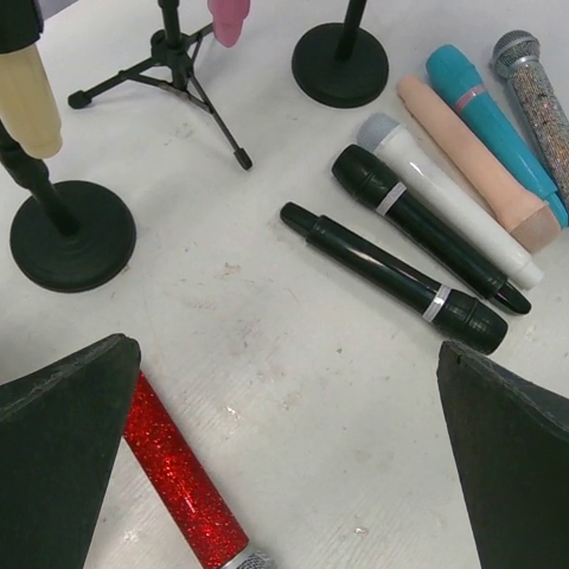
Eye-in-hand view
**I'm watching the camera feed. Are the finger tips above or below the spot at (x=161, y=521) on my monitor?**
above

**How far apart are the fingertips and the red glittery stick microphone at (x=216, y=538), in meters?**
around 0.289 meters

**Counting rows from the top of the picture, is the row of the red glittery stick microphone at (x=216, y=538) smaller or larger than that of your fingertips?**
larger

